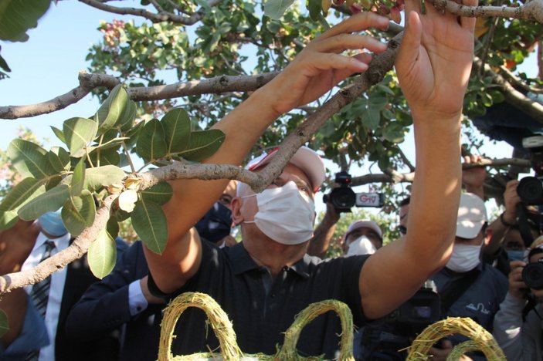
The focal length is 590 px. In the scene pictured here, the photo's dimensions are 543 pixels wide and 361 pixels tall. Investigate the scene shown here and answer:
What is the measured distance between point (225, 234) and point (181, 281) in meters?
1.48

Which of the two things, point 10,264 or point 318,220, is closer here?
point 10,264

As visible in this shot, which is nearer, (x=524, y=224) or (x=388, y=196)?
(x=524, y=224)

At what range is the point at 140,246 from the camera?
289 cm

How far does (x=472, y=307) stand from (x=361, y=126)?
135 cm

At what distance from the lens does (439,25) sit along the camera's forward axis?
1609 millimetres

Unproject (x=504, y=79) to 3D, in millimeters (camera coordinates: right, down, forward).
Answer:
(1647, -712, 4195)

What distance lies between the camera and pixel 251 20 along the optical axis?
15.1ft

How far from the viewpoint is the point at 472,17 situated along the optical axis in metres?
1.51

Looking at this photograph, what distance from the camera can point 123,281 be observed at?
9.36ft

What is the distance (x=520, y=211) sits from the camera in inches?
145

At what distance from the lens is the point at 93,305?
2578 mm

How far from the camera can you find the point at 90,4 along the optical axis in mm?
2336

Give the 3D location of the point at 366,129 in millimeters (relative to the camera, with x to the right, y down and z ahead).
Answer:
(598, -324, 3744)

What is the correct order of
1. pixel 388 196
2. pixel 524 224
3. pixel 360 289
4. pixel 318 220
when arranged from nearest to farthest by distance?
1. pixel 360 289
2. pixel 524 224
3. pixel 388 196
4. pixel 318 220

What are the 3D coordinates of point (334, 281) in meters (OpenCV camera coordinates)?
(0.23, 0.38, 2.20)

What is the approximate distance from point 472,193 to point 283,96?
2.41m

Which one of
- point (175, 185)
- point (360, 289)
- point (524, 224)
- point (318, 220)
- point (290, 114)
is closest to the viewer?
point (175, 185)

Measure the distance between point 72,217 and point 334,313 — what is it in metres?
1.29

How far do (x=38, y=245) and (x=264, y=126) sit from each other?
1566mm

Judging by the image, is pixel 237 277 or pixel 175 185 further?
pixel 237 277

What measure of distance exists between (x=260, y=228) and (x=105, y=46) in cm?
436

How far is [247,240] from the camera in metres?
2.33
